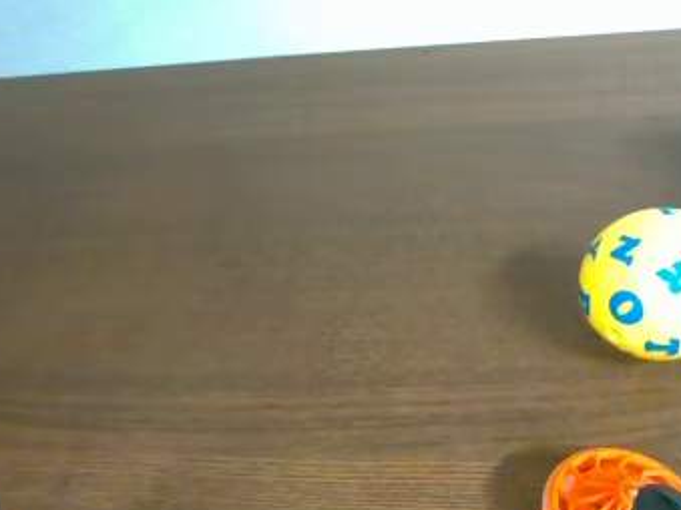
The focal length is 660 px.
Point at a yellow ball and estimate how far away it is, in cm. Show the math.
Pixel: (663, 270)
Edges: (665, 207), (665, 360)
Size in the image = 360 - 207 = 153 px
Real size ≈ 6.3 cm
Depth = focal length · real size / size in the image = 660 · 6.3 / 153 = 27.2 cm
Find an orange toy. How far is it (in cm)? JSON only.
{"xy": [599, 474], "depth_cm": 22.7}
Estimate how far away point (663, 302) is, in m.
0.255
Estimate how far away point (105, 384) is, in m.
0.317
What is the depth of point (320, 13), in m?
0.572
